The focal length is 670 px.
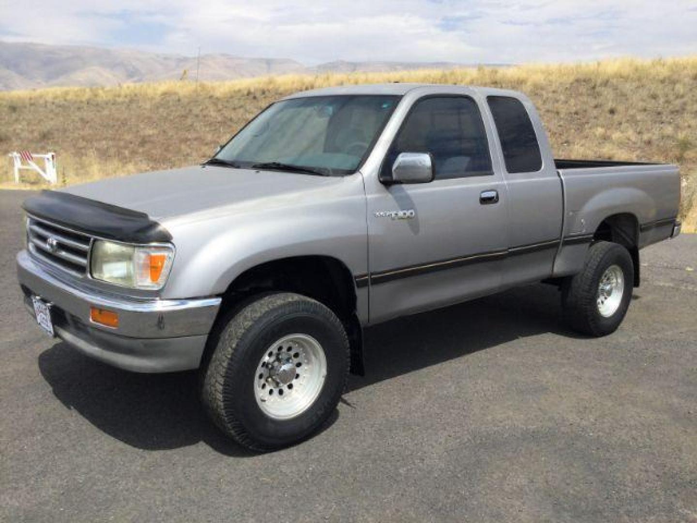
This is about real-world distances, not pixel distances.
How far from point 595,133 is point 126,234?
23890 mm

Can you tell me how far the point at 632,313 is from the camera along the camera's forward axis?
6508 mm

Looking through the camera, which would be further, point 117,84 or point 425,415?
point 117,84

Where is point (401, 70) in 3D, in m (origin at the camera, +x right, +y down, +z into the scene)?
(3.26, -11.73, 41.38)

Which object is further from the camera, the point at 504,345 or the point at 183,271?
the point at 504,345

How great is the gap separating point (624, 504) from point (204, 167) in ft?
11.2

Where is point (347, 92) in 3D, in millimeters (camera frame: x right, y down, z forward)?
(-5, -1208, 4812)

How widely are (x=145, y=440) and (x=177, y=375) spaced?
1.00 meters

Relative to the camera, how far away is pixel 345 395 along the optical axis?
14.6ft

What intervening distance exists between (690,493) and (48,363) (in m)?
4.16

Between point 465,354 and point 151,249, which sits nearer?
point 151,249

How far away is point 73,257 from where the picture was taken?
3598mm

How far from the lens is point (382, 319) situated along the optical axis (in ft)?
13.8

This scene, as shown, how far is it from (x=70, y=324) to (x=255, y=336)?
1.03 metres

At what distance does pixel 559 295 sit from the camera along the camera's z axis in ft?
23.8

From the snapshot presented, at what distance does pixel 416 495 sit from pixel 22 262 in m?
2.72

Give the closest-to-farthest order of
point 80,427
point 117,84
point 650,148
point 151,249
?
point 151,249, point 80,427, point 650,148, point 117,84

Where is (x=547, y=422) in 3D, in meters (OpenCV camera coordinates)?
(1.21, 0.97, 4.07)

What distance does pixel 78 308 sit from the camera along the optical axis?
136 inches

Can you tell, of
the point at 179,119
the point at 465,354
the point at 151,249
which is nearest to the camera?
the point at 151,249

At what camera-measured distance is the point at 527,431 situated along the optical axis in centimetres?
395

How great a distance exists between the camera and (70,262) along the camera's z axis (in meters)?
3.64

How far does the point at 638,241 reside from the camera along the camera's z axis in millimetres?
6004
